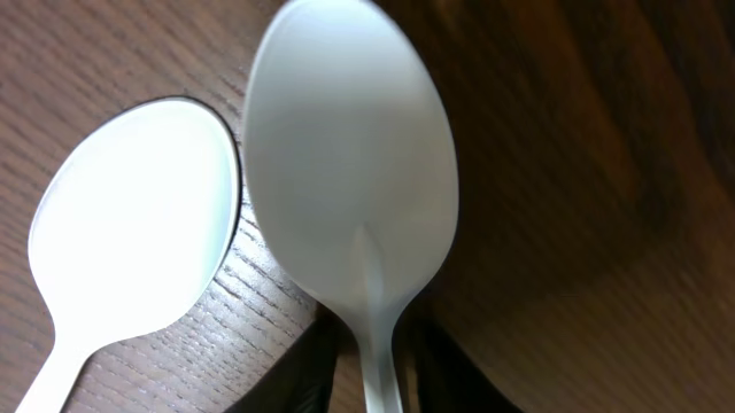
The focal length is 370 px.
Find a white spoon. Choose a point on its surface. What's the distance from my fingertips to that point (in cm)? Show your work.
Where the fingertips would meet: at (367, 339), depth ≈ 9.5 cm
White spoon: at (136, 213), depth ≈ 7.9 cm
Forward = object depth − fingertip depth = 7.9 − 9.5 = -1.6 cm
Right of the fingertips ≈ -4.9 cm
Down from the fingertips ≈ -3.2 cm
Straight-line distance = √(forward² + right² + down²) = √((-1.6)² + (-4.9)² + (-3.2)²) = 6.1 cm
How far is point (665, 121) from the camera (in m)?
0.07
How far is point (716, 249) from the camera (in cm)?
8.6
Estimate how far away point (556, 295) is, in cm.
9.1
